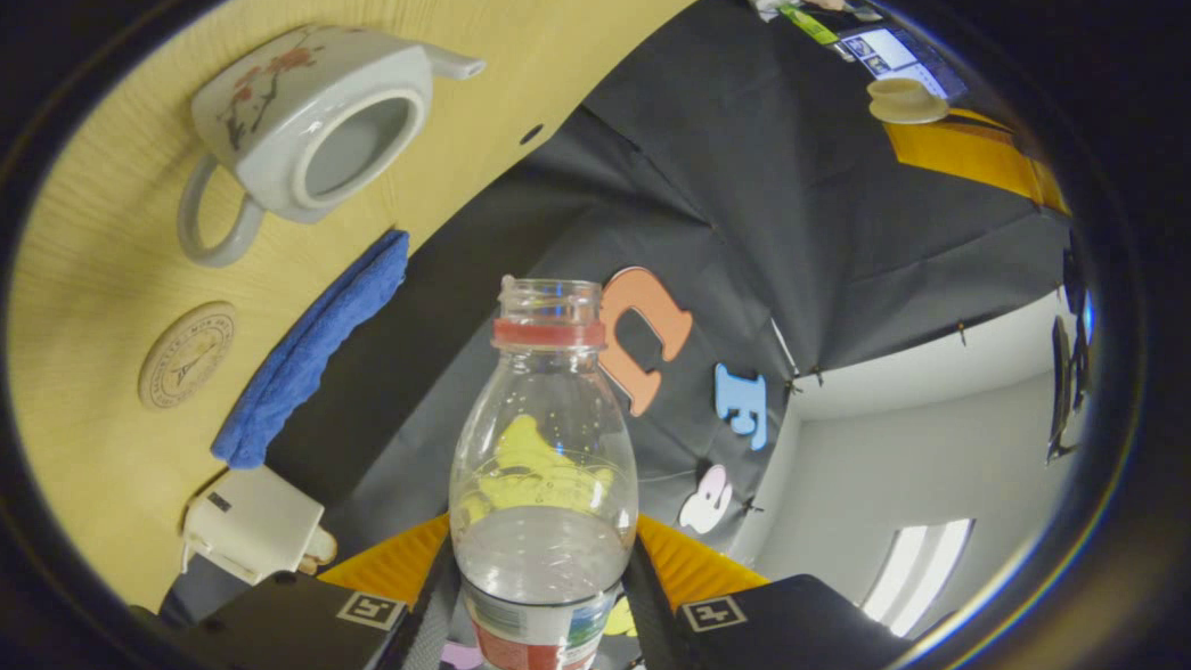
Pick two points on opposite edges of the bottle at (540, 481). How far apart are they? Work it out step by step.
Real size ≈ 5.6 cm
Edge pixels: (450, 481), (636, 481)
Size in pixels = 636 - 450 = 186 px
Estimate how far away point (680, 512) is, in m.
0.813
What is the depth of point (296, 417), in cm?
55.5
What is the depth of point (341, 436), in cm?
58.1
